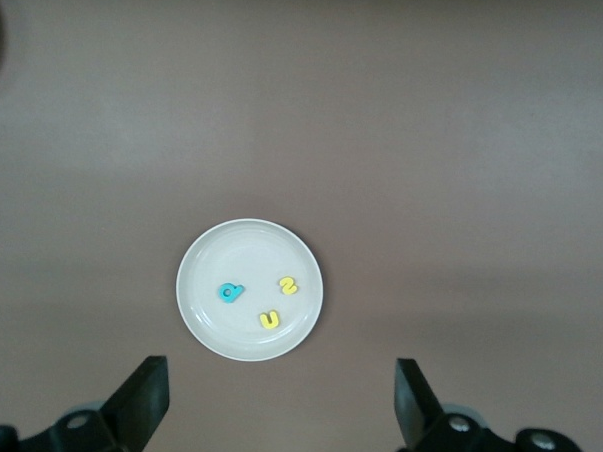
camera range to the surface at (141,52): 522 mm
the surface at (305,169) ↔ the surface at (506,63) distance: 303 mm
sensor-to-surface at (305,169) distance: 529 mm
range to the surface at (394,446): 562 mm
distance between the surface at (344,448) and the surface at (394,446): 74 mm
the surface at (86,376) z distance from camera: 571 mm
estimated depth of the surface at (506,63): 506 mm
